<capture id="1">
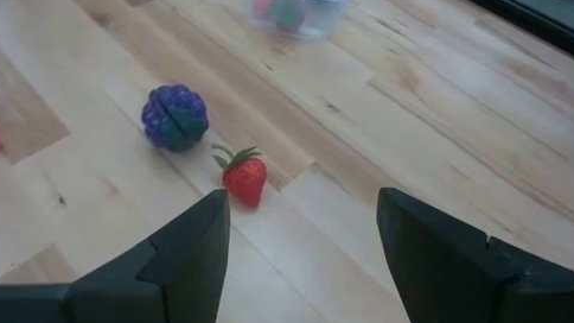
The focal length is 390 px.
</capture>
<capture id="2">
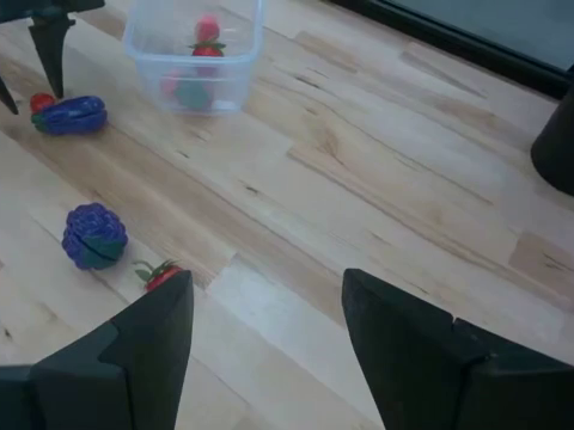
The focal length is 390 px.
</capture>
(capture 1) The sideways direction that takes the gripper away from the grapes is right.
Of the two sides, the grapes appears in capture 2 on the left.
